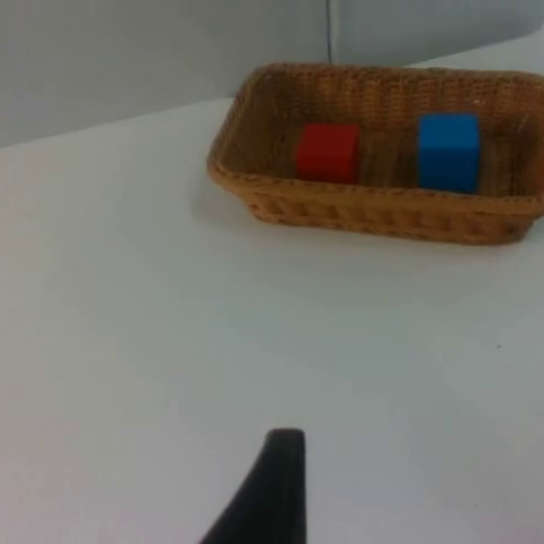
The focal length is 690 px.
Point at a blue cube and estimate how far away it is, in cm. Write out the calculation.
Position in the image: (448, 135)
Edges: (418, 153), (478, 153)
Span in pixels = 478 - 418 = 60 px
Actual span: about 4.9 cm
Depth = focal length * actual span / span in pixels = 690 * 4.9 / 60 = 56.4 cm
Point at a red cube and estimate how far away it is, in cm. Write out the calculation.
Position in the image: (326, 153)
Edges: (296, 152), (357, 154)
Span in pixels = sqrt((357 - 296)^2 + (154 - 152)^2) = 61 px
Actual span: about 5.2 cm
Depth = focal length * actual span / span in pixels = 690 * 5.2 / 61 = 58.8 cm
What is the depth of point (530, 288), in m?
0.552
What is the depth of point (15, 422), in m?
0.492
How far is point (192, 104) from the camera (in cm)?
77.1
